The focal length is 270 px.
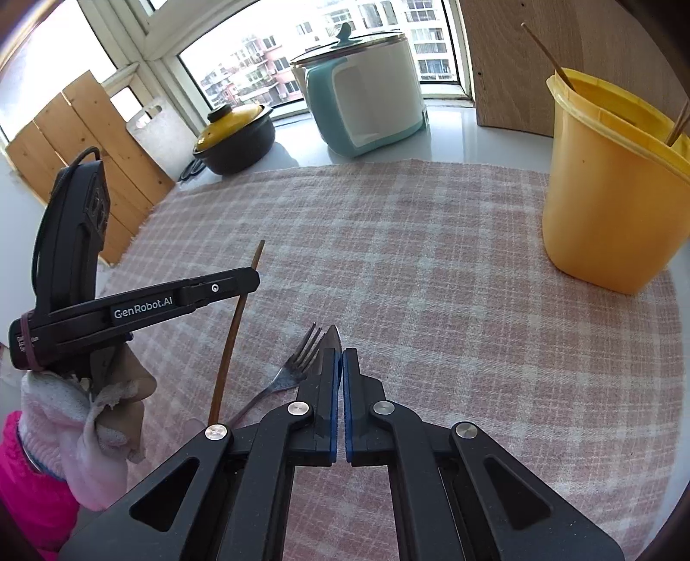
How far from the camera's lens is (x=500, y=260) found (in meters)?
0.190

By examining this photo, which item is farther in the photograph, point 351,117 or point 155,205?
point 155,205

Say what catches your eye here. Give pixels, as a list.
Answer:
- knife (331, 341)
- yellow holder (604, 194)

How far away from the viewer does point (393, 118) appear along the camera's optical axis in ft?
0.942

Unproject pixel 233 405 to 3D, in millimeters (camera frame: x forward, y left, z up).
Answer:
(199, 92, -102)

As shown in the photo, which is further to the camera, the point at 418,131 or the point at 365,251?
the point at 418,131

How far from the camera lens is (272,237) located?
11.50 inches

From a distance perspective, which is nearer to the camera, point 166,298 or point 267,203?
point 166,298

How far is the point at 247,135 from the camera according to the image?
14.84 inches

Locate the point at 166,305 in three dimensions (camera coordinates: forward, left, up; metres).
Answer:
(0.113, 0.087, -0.009)

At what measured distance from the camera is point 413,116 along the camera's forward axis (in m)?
0.296

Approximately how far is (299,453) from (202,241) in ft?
1.167

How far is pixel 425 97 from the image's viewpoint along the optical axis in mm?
382

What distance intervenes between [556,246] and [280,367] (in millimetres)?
244

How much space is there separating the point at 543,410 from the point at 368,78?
358 mm

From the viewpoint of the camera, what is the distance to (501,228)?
0.671 feet

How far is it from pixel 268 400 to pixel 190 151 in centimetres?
69.5

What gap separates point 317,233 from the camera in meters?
0.271
